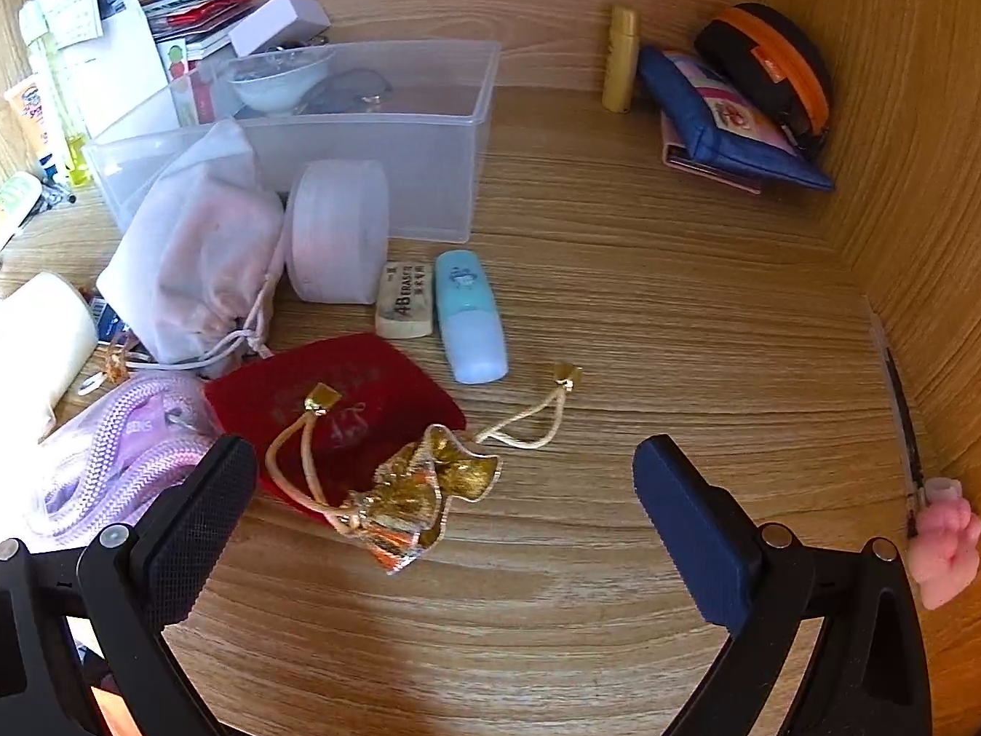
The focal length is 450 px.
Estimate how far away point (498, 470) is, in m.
0.150
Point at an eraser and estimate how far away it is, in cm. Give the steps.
Pixel: (405, 297)
Opposite edges: (378, 300), (432, 300)
Size in pixels = 432 − 378 = 54 px
Real size ≈ 2.4 cm
Distance from the camera = focal length × real size ÷ size in pixels = 450 × 2.4 ÷ 54 = 20.0 cm
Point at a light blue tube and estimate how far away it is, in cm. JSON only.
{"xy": [469, 315], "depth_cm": 18.2}
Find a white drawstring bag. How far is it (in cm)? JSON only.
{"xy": [196, 260], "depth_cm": 15.5}
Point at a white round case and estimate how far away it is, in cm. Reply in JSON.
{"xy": [338, 239], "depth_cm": 16.5}
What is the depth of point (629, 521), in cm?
13.2
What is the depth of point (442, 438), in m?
0.137
